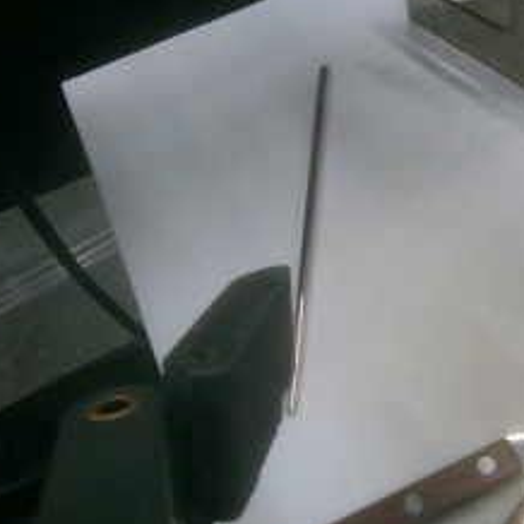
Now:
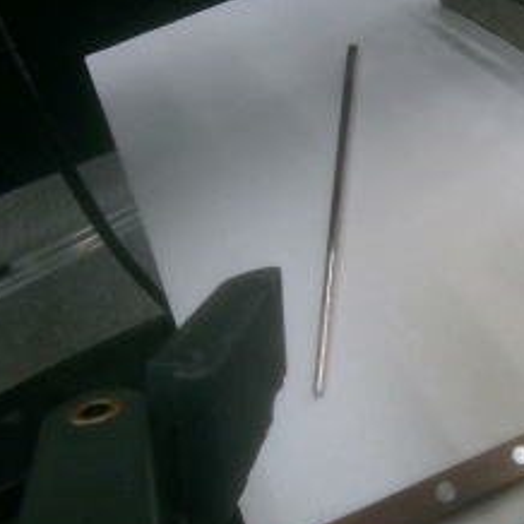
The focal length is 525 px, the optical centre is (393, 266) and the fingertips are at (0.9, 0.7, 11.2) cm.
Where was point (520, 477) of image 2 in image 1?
[486, 487]
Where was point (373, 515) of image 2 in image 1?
out of view
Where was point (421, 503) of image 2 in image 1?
[392, 516]
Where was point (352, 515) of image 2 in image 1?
out of view
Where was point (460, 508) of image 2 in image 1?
[431, 518]
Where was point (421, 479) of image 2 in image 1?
[392, 492]
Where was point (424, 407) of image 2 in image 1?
[397, 421]
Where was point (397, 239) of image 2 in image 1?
[369, 257]
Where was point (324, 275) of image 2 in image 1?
[297, 295]
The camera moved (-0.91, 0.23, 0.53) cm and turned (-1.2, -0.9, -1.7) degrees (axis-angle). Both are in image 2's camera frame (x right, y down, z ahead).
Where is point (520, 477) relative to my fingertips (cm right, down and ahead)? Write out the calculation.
In image 1: (486, 487)
Lens distortion: small
With the camera's turn undone = (486, 487) rotated by (1.2, 0.9, 1.7) degrees = (487, 478)
Disparity in x = 487 − 520 = -33 px
Pixels from centre = 487 − 393 = 94 px
Depth = (focal length × move right − pixels from centre × move ahead) ÷ disparity = (525 × (-0.91) − 94 × 0.53) ÷ (-33) = (-477.75 − 49.82) ÷ (-33) = -527.57 ÷ (-33) = 16.0 cm
Right of the camera = (x − centre x) × depth ÷ focal length = (520 − 393) × 16.0 ÷ 525 = 3.9 cm
Down from the camera = (y − centre y) × depth ÷ focal length = (477 − 266) × 16.0 ÷ 525 = 6.4 cm
From the fingertips = (right, down, depth) − fingertips = (3.9, 6.4, 16.0) − (0.9, 0.7, 11.2) = (3.0, 5.7, 4.8) cm
If I closed now, would that point be between the fingertips? no
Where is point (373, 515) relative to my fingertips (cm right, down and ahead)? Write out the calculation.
In image 1: out of view, so can't triangulate
Estimated depth ≈ 16.1 cm
Right of the camera = (x − centre x) × depth ÷ focal length = (373 − 393) × 16.1 ÷ 525 = -0.6 cm
Down from the camera = (y − centre y) × depth ÷ focal length = (515 − 266) × 16.1 ÷ 525 = 7.6 cm
From the fingertips = (right, down, depth) − fingertips = (-0.6, 7.6, 16.1) − (0.9, 0.7, 11.2) = (-1.5, 6.9, 4.9) cm
If I closed now, would that point be between the fingertips? no
